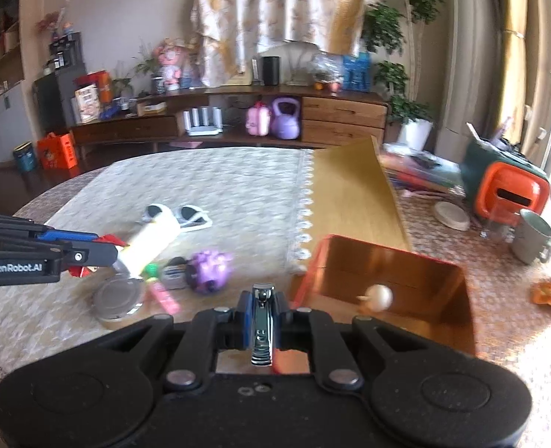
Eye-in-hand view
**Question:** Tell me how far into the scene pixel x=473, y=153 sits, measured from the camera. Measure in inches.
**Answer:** 17.9 inches

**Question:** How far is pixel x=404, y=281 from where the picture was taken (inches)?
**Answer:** 12.4 inches

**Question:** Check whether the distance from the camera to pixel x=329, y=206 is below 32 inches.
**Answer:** yes

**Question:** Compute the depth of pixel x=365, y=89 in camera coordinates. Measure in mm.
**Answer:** 1668 millimeters

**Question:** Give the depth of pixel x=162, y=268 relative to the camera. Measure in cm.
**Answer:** 35.5 centimeters

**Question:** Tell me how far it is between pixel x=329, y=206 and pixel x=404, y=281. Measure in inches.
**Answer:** 8.3 inches

